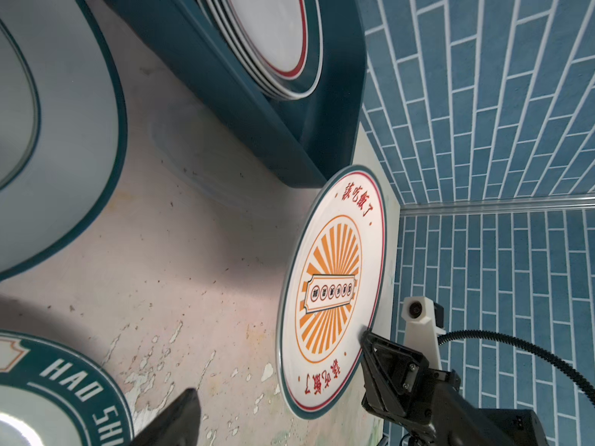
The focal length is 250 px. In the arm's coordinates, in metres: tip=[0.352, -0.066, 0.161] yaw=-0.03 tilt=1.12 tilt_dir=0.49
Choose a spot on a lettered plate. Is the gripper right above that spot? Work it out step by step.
Lettered plate: pixel (59, 379)
Spot straight below the gripper: (110, 334)
Gap right in the picture: about -0.029 m
Gap up in the picture: about -0.014 m
Picture right, in the arm's axes = (cos(yaw), sin(yaw)) = (cos(-0.03), sin(-0.03)) = (1.000, -0.030)
Picture up, in the arm's axes = (-sin(yaw), cos(yaw)) = (0.030, 1.000)
Move = gap right * picture right + gap up * picture up = -0.029 * (1.000, -0.030) + (-0.014) * (0.030, 1.000) = (-0.029, -0.013) m
Target = tip + move = (0.352, -0.066) + (-0.029, -0.013) = (0.323, -0.079) m
Distance to move = sqrt((-0.029)^2 + (-0.013)^2) = 0.032 m
Lined up (within 0.02 m)? 0.032 >= 0.02, so no
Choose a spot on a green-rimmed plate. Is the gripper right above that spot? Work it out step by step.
Green-rimmed plate: pixel (59, 138)
Spot straight below the gripper: (110, 334)
Gap right in the picture: about -0.025 m
Gap up in the picture: about 0.110 m
Picture right, in the arm's axes = (cos(yaw), sin(yaw)) = (cos(-0.03), sin(-0.03)) = (1.000, -0.030)
Picture up, in the arm's axes = (-sin(yaw), cos(yaw)) = (0.030, 1.000)
Move = gap right * picture right + gap up * picture up = -0.025 * (1.000, -0.030) + 0.110 * (0.030, 1.000) = (-0.022, 0.111) m
Target = tip + move = (0.352, -0.066) + (-0.022, 0.111) = (0.330, 0.045) m
Distance to move = sqrt((-0.022)^2 + 0.111^2) = 0.113 m
Lined up (within 0.02 m)? 0.113 >= 0.02, so no
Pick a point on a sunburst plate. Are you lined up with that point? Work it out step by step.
Sunburst plate: pixel (331, 288)
Spot straight below the gripper: (110, 334)
Gap right in the picture: about 0.101 m
Gap up in the picture: about 0.022 m
Picture right, in the arm's axes = (cos(yaw), sin(yaw)) = (cos(-0.03), sin(-0.03)) = (1.000, -0.030)
Picture up, in the arm's axes = (-sin(yaw), cos(yaw)) = (0.030, 1.000)
Move = gap right * picture right + gap up * picture up = 0.101 * (1.000, -0.030) + 0.022 * (0.030, 1.000) = (0.102, 0.019) m
Target = tip + move = (0.352, -0.066) + (0.102, 0.019) = (0.454, -0.047) m
Distance to move = sqrt(0.102^2 + 0.019^2) = 0.104 m
Lined up (within 0.02 m)? 0.104 >= 0.02, so no
